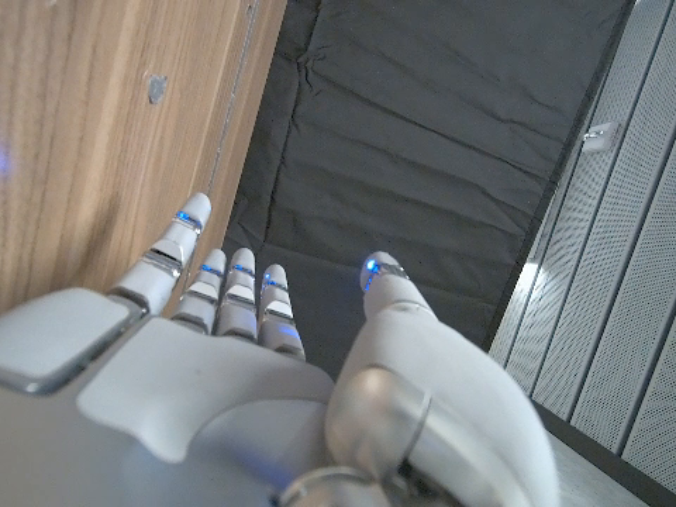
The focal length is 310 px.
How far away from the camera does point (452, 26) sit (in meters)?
0.84

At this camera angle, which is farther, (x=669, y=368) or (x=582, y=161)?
(x=582, y=161)

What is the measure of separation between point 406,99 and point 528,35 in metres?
0.37

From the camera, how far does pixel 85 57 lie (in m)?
0.12

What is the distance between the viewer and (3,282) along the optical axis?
10.1 cm

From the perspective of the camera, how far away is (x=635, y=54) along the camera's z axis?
1821 millimetres

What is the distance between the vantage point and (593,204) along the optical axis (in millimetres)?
1771

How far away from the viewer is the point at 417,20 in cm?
80.5

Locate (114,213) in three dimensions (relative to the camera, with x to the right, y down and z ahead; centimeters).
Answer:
(-13.3, -2.2, 17.0)

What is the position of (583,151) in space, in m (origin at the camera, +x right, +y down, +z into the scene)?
(1.317, -0.511, 1.910)

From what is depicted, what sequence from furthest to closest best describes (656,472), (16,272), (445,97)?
(656,472) > (445,97) > (16,272)

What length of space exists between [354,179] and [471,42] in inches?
17.21

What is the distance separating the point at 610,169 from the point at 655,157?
170 millimetres

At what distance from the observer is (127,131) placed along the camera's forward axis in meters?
0.16

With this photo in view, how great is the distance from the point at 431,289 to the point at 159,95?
0.88m

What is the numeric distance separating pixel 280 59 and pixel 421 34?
1.189 feet

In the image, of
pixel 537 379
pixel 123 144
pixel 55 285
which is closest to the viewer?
pixel 55 285

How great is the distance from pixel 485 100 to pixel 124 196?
949mm

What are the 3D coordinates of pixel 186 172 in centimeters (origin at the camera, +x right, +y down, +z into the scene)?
(-14.6, -7.2, 28.4)

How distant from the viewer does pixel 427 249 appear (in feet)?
3.03

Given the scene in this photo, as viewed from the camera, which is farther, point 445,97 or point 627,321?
point 627,321

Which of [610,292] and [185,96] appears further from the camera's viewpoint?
[610,292]

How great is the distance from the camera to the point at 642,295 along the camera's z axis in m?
1.47
